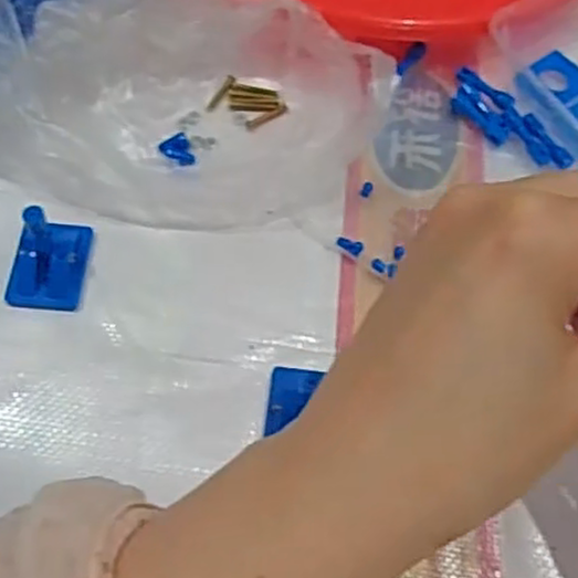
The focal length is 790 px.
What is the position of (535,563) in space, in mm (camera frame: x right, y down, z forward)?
(102, 112, 337)

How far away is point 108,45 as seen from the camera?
389 mm

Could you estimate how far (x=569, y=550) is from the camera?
34.4cm

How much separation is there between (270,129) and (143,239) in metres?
0.10

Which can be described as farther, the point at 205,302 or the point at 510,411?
the point at 205,302

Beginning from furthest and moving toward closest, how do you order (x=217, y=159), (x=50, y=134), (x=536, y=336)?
(x=217, y=159), (x=50, y=134), (x=536, y=336)

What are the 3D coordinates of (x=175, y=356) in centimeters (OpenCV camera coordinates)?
(-5.3, 3.1, 37.1)

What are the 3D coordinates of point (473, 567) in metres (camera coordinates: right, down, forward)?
(0.075, 0.113, 0.334)

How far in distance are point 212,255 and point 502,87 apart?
0.19 m

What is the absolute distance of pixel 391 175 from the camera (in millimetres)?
420

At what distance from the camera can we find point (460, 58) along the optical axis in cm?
45.7

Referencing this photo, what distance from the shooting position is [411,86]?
44.9 cm

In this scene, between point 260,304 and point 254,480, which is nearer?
point 254,480

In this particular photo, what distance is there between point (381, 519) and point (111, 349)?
20.9 centimetres

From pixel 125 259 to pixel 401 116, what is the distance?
0.17 m

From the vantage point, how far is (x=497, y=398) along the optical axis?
19.2 centimetres

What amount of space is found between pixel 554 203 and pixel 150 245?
24.0 centimetres

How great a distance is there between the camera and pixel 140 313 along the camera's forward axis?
0.38 m

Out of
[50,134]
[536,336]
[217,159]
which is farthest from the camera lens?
[217,159]

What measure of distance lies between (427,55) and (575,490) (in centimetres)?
25.3

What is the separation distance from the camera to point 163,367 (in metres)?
0.37

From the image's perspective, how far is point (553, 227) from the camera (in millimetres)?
191
